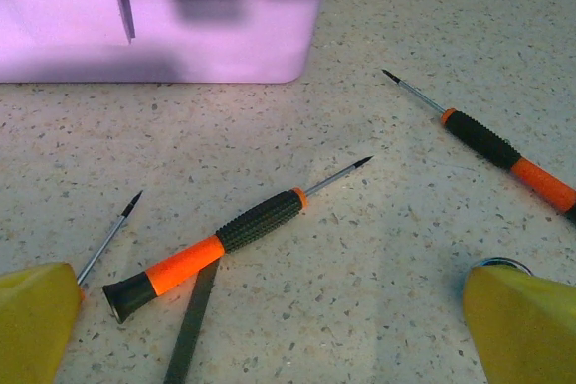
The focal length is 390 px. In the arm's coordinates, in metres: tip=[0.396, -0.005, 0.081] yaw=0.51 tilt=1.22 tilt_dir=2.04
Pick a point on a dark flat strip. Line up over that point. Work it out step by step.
Dark flat strip: at (194, 314)
Where the gripper would land: (252, 361)
Gap right in the image ≈ -0.023 m
Gap up in the image ≈ 0.015 m
Image right, in the arm's axes = (cos(yaw), sin(yaw)) = (cos(0.51), sin(0.51)) = (0.873, 0.488)
Image up, in the arm's axes = (-sin(yaw), cos(yaw)) = (-0.488, 0.873)
Move = gap right * image right + gap up * image up = -0.023 * (0.873, 0.488) + 0.015 * (-0.488, 0.873) = (-0.027, 0.002) m
Target = tip + move = (0.396, -0.005) + (-0.027, 0.002) = (0.369, -0.003) m
Length of the move = sqrt((-0.027)^2 + 0.002^2) = 0.027 m
Lined up to begin with (within 0.02 m)? 0.027 >= 0.02, so no
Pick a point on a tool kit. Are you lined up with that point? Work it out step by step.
Tool kit: at (134, 6)
Where the gripper would land: (252, 361)
Gap right in the image ≈ -0.066 m
Gap up in the image ≈ 0.141 m
Image right, in the arm's axes = (cos(yaw), sin(yaw)) = (cos(0.51), sin(0.51)) = (0.873, 0.488)
Image up, in the arm's axes = (-sin(yaw), cos(yaw)) = (-0.488, 0.873)
Move = gap right * image right + gap up * image up = -0.066 * (0.873, 0.488) + 0.141 * (-0.488, 0.873) = (-0.126, 0.091) m
Target = tip + move = (0.396, -0.005) + (-0.126, 0.091) = (0.270, 0.086) m
Length of the move = sqrt((-0.126)^2 + 0.091^2) = 0.155 m
Lined up (within 0.02 m)? 0.155 >= 0.02, so no
